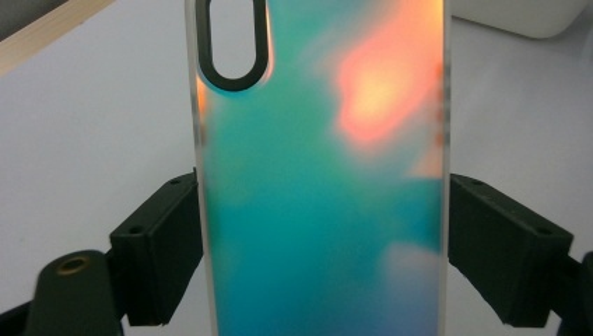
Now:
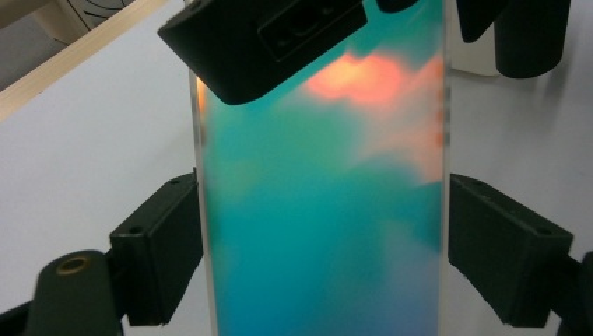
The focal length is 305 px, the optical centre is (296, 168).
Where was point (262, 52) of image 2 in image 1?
moved
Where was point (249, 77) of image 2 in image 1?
moved
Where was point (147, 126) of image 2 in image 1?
hidden
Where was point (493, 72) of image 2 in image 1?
[542, 34]
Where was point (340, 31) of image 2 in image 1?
moved
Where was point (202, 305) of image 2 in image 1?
hidden
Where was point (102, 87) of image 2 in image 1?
[143, 25]
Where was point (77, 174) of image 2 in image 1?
[125, 106]
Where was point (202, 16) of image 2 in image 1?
moved
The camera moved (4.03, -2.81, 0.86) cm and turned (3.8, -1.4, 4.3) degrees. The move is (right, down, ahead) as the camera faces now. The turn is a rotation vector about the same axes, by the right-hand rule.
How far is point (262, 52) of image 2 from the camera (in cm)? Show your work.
In image 1: it moved, so can't triangulate
Depth by eye: about 6.6 cm
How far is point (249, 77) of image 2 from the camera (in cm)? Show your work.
In image 1: it moved, so can't triangulate
Depth by eye: about 6.8 cm
